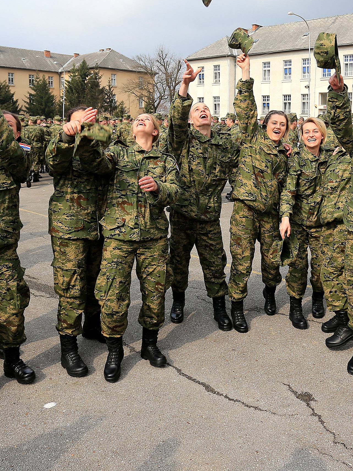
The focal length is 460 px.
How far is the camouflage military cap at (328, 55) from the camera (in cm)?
351.0
